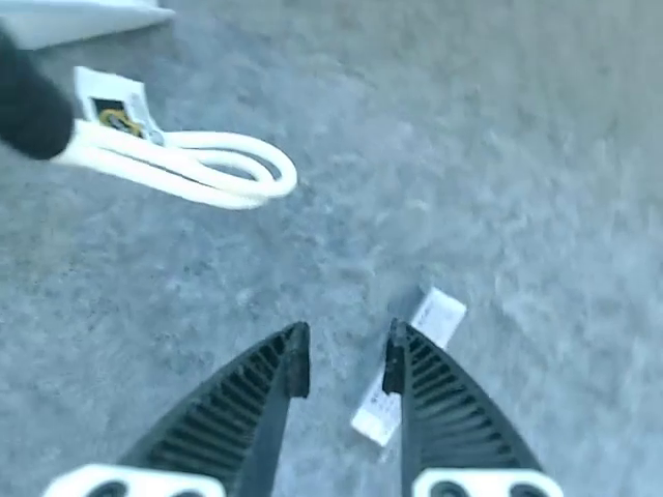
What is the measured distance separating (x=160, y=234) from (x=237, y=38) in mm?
104

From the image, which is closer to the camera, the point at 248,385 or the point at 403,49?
the point at 248,385

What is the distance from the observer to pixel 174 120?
0.746ft

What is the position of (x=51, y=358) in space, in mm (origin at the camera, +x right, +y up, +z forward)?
(-131, -49, 209)

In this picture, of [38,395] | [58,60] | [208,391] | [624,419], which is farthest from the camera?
[58,60]

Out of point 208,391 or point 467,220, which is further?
point 467,220

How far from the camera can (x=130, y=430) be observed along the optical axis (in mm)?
198

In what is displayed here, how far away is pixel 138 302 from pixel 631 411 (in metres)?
0.206

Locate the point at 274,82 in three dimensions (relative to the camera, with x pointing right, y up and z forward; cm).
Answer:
(-3.4, 8.0, 22.5)

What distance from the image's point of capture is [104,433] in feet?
0.652

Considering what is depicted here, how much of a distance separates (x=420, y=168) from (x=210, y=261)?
0.334 feet

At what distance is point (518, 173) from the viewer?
0.657ft

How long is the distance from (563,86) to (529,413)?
14.0cm

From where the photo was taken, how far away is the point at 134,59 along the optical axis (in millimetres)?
238

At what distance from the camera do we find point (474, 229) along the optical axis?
0.197 m

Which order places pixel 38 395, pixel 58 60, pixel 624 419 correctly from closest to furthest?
pixel 624 419
pixel 38 395
pixel 58 60

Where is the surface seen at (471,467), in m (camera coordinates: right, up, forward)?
(0.022, -0.037, 0.080)

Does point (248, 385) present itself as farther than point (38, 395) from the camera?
No

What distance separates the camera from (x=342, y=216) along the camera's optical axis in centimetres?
20.5

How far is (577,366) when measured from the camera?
0.594 feet

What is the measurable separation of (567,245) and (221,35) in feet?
0.624

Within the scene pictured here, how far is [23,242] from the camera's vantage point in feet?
0.732

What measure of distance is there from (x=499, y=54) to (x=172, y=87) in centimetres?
15.7
